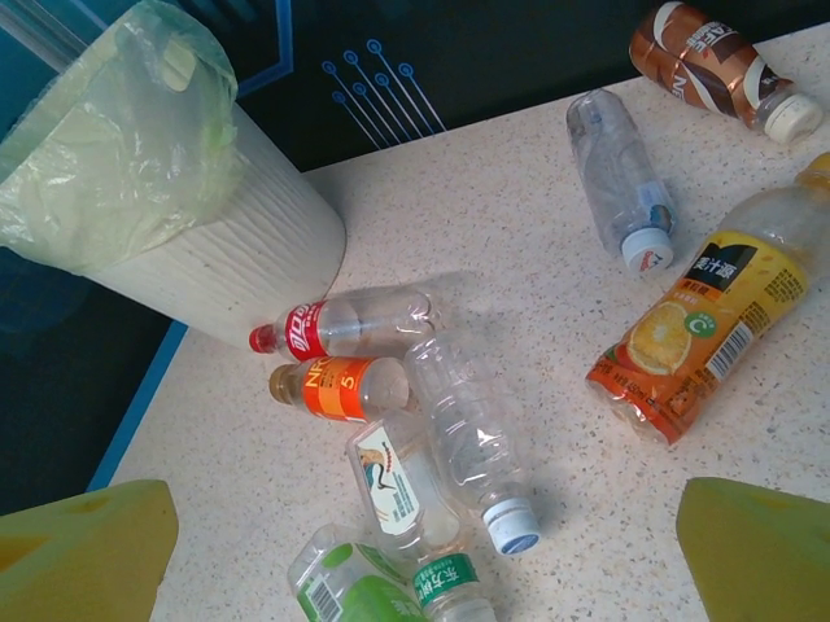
If the photo were cut along a vertical line running between the empty bottle at pixel <620, 175> and the orange bottle at pixel <340, 385>, which piece would hold the empty bottle at pixel <620, 175>, the left or right one?
right
With view-space z negative in front of the camera, would the red bottle at pixel <337, 327> or the juice bottle at pixel <689, 337> have a z of smaller magnitude? Answer the juice bottle at pixel <689, 337> or the red bottle at pixel <337, 327>.
the juice bottle
Would moving the gripper rightward in the image take it from the juice bottle at pixel <689, 337> toward the green bottle at pixel <376, 590>?
no
Which way should the camera pan to bring the brown bottle at pixel <706, 58> to the middle of the frame: left or right?
right
Which way in the image would the red bottle at pixel <337, 327> need to slide to cover the empty bottle at pixel <620, 175>, right or left?
right
If the blue-cap bottle at pixel <474, 441> got shoved away from the juice bottle at pixel <689, 337>, would it move to the right from the camera's view?
no
